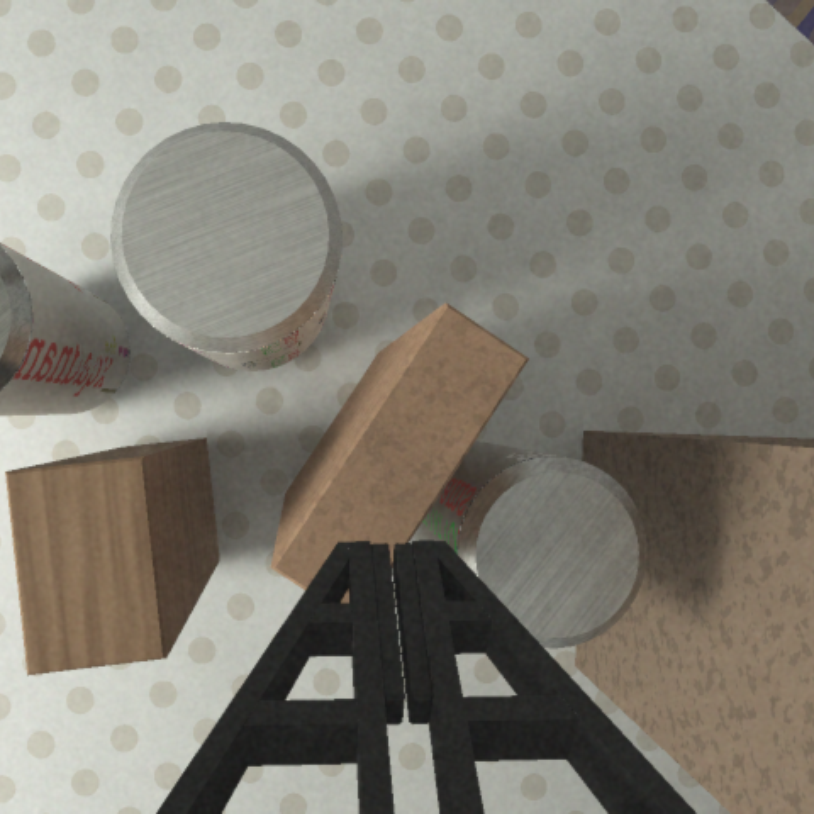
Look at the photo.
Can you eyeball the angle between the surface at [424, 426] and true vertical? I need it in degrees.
Roughly 90 deg.
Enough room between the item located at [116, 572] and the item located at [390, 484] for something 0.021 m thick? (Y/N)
Y.
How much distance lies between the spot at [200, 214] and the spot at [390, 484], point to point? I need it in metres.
Roughly 0.098 m.
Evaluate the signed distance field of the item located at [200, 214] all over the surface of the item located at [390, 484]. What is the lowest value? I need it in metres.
Roughly 0.026 m.
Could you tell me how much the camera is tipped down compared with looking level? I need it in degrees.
Roughly 83 deg.
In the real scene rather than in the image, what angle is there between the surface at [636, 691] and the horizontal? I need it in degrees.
Roughly 90 deg.
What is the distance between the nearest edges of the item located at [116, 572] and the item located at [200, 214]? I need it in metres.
Roughly 0.031 m.
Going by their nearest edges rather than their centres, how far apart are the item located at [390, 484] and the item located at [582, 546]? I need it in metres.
Roughly 0.016 m.
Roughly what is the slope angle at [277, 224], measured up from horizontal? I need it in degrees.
Roughly 0 deg.
